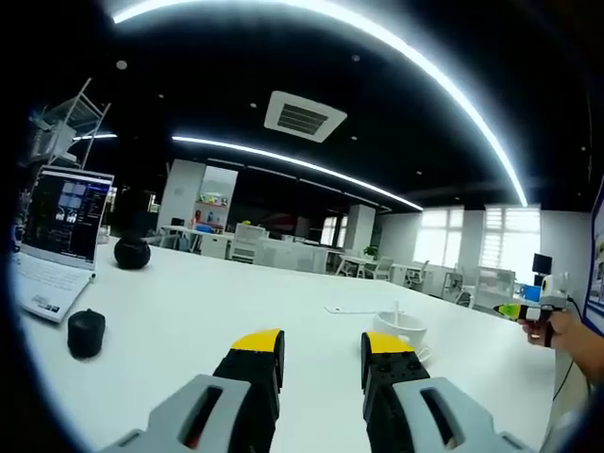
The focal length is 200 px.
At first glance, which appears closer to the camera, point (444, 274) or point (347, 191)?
point (444, 274)

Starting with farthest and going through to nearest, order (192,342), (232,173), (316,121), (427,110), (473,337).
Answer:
(232,173) → (316,121) → (427,110) → (473,337) → (192,342)

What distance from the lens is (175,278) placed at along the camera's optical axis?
1.520ft

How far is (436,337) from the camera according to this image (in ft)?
1.319

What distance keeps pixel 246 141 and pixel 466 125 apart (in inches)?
140.60

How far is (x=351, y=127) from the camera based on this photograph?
248.2cm

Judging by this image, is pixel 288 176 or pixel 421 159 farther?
pixel 288 176

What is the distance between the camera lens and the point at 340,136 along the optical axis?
2769 mm

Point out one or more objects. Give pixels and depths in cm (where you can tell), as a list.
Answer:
- open laptop (58, 237)
- white table (237, 302): 44.4 cm
- spoon handle (396, 310)

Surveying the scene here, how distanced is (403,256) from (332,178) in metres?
3.187

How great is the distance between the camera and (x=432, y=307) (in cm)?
71.7

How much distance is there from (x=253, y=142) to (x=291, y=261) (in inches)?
120.22

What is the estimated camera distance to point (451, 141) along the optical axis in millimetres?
2044

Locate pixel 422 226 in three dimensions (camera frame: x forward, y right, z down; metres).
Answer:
(5.382, 3.146, -0.446)

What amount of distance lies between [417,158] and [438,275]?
322.4 cm

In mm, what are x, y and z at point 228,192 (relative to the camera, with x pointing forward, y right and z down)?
(3711, -1807, -999)

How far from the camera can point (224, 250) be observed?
275.3cm

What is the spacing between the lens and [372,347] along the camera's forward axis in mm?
90
